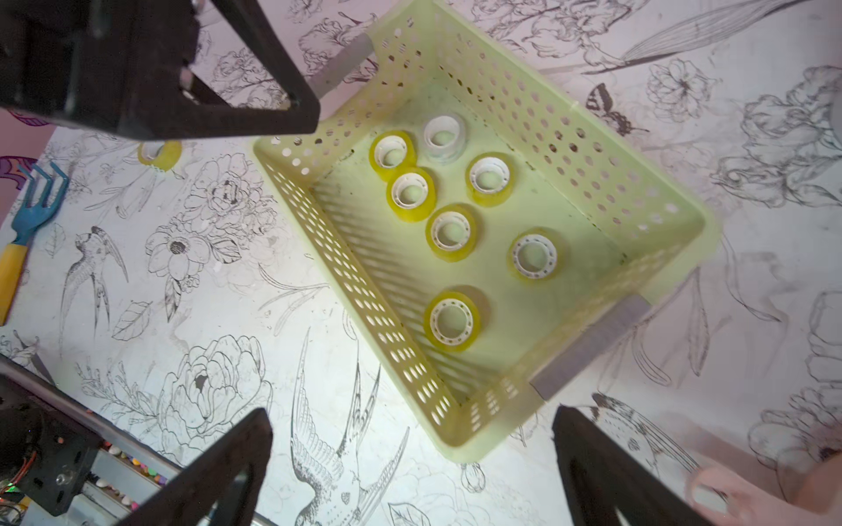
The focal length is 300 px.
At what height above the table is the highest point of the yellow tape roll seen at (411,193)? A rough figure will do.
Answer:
0.02 m
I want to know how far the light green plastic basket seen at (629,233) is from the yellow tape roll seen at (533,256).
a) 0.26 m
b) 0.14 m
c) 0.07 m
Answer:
c
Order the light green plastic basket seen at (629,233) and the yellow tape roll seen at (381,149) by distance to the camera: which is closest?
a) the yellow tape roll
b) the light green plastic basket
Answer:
b
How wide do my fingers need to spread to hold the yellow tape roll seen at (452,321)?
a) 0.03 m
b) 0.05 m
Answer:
b
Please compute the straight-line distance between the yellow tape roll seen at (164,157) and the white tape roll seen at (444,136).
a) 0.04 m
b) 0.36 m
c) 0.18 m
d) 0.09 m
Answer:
b
